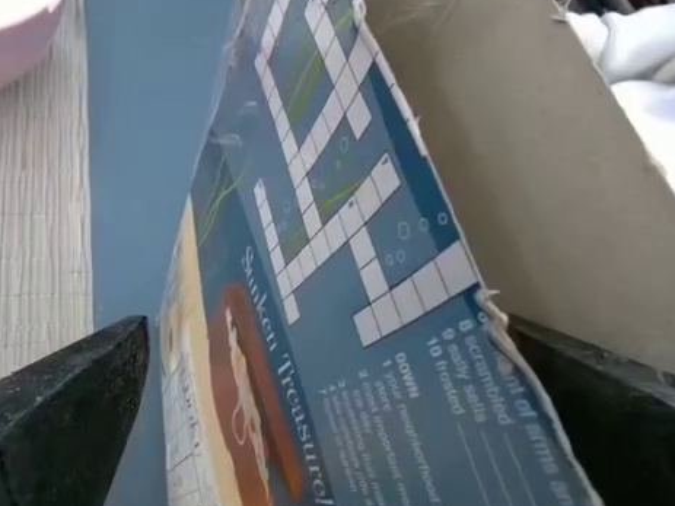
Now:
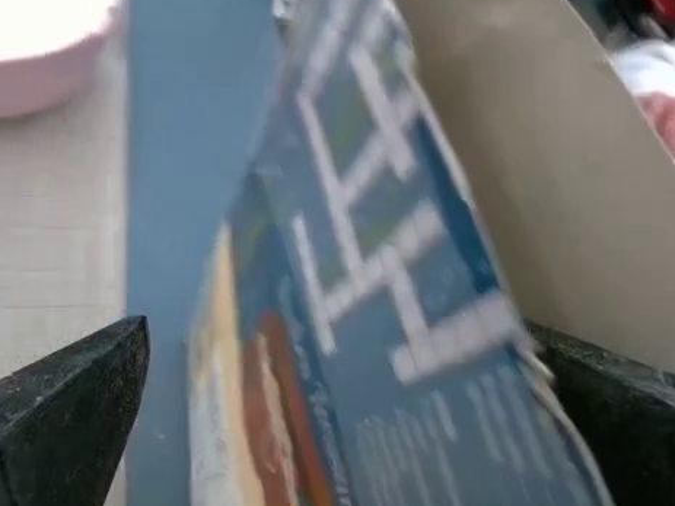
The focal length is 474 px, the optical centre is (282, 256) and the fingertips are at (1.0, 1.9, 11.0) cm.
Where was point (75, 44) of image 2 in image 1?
[29, 18]
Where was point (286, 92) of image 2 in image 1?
[242, 55]
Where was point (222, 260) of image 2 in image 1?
[187, 235]
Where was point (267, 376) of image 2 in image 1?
[234, 351]
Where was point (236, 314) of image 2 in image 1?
[203, 290]
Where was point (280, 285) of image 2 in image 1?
[244, 256]
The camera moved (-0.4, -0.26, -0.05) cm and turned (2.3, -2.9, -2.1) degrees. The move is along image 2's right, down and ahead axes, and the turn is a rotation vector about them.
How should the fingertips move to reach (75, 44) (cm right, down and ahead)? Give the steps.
Same point in image 1: (29, 18)
Lens distortion: small
Without the rotation = (29, 18) rotated by (-2.3, 2.9, 2.1) degrees = (72, 39)
Shift in y = 39 - 44 = -5 px, too small to triangulate
Depth ≈ 27.2 cm
Right of the camera ≈ -12.0 cm
Down from the camera ≈ -12.3 cm
From the fingertips = (right, down, depth) - fingertips = (-12.0, -12.3, 27.2) - (1.0, 1.9, 11.0) = (-13.0, -14.2, 16.2) cm
Would the fingertips close on that exact spot? no
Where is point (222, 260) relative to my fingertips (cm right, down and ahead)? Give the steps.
Same point in image 1: (187, 235)
Lens distortion: small
Without the rotation = (187, 235) rotated by (-2.3, 2.9, 2.1) degrees = (212, 251)
Shift in x = 212 - 222 = -10 px
Pixels from centre = 212 - 282 = -70 px
Depth = (focal length * move right - pixels from centre * move ahead) / shift = (474 * (-0.4) - (-70) * (-0.05)) / (-10) = (-189.6 - 3.5) / (-10) = -193.1 / (-10) = 19.3 cm
Right of the camera = (x - centre x) * depth / focal length = (222 - 282) * 19.3 / 474 = -2.4 cm
Down from the camera = (y - centre y) * depth / focal length = (260 - 256) * 19.3 / 474 = 0.2 cm
From the fingertips = (right, down, depth) - fingertips = (-2.4, 0.2, 19.3) - (1.0, 1.9, 11.0) = (-3.4, -1.7, 8.3) cm
Would the fingertips close on that exact spot? no
